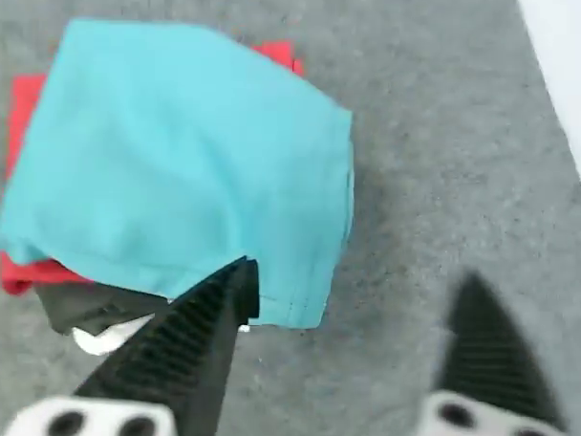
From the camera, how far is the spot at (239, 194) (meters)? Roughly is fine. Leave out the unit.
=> 0.21
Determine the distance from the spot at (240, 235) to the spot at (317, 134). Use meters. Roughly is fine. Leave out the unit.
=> 0.07
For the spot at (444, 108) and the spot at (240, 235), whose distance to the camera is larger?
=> spot at (444, 108)
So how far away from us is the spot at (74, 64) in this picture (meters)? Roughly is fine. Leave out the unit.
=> 0.22
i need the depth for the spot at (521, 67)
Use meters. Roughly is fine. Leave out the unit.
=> 0.39
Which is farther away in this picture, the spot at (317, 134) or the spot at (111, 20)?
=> spot at (111, 20)
